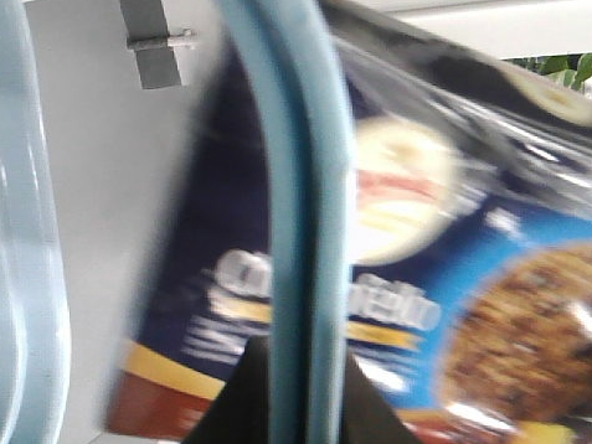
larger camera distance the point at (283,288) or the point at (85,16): the point at (85,16)
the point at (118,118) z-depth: 1437mm
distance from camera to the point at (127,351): 175mm
